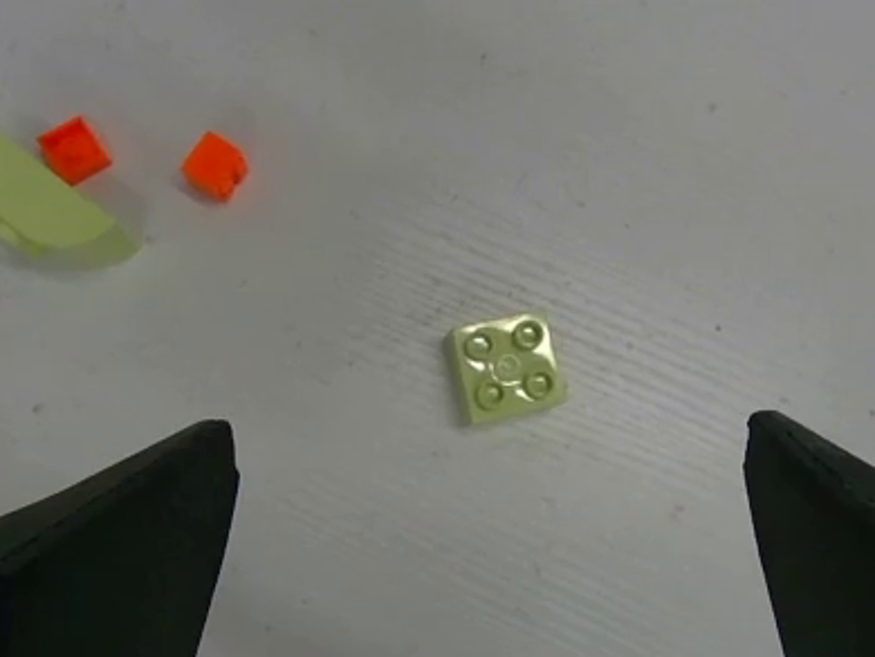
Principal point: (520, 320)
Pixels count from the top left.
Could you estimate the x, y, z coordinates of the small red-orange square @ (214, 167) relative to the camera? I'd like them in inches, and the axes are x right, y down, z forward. (-3.8, -1.9, 11.0)
